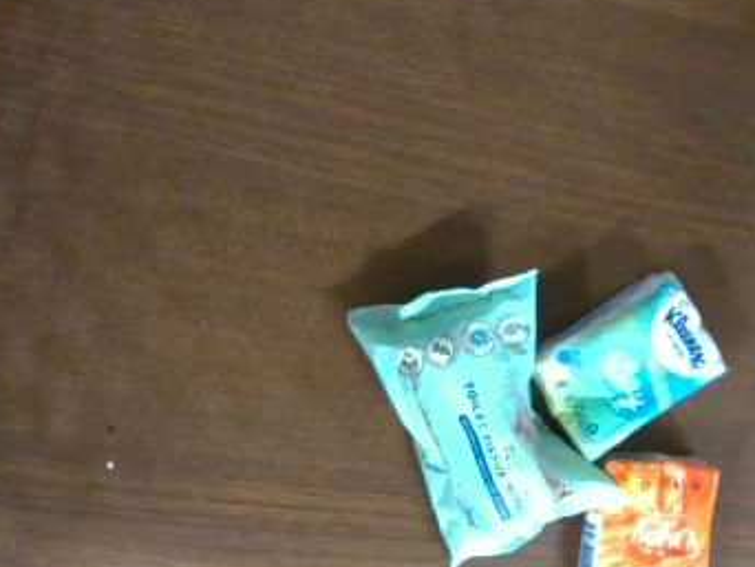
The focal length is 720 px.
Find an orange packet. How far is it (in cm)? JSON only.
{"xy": [643, 563], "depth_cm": 31.2}
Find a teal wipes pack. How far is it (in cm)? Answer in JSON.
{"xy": [447, 343], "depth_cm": 29.3}
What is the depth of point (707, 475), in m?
0.312
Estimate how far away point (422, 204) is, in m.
0.322
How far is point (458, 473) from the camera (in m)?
0.293
